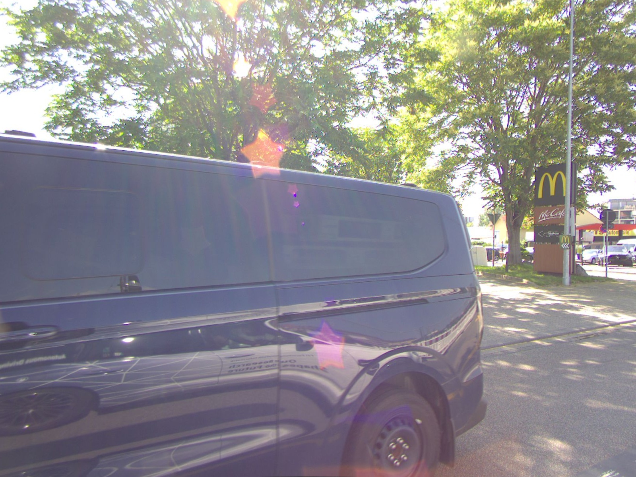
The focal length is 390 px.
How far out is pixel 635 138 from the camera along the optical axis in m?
16.8

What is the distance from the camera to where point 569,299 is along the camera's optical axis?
34.2ft

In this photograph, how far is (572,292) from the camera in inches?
463

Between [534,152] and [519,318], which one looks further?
[534,152]

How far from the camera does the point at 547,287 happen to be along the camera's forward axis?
12.6 metres

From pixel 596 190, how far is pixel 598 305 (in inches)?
350

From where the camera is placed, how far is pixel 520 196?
17.3 meters

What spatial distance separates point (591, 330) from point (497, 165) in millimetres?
12329

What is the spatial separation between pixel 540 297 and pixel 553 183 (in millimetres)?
7004

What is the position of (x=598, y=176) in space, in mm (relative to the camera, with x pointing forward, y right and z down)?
(16660, 11771, -2492)

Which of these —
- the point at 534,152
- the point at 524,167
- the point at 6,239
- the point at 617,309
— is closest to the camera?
the point at 6,239

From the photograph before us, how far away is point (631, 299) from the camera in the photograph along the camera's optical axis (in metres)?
10.9

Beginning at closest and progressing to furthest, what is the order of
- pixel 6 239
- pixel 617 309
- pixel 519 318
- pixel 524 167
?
pixel 6 239 → pixel 519 318 → pixel 617 309 → pixel 524 167

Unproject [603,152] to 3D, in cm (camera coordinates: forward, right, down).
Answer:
(1877, 1346, -391)

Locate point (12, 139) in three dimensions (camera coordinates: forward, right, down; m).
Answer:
(1.56, -1.23, -0.39)

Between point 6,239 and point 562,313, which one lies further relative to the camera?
point 562,313

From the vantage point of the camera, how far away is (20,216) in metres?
1.76

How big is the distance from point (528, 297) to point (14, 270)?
11465 mm

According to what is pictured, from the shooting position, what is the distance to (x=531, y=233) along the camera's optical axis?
16.5 metres

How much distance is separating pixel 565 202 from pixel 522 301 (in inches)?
293

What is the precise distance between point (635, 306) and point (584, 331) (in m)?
3.97

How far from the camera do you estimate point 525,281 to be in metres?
14.0

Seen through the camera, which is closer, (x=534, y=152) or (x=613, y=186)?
(x=534, y=152)
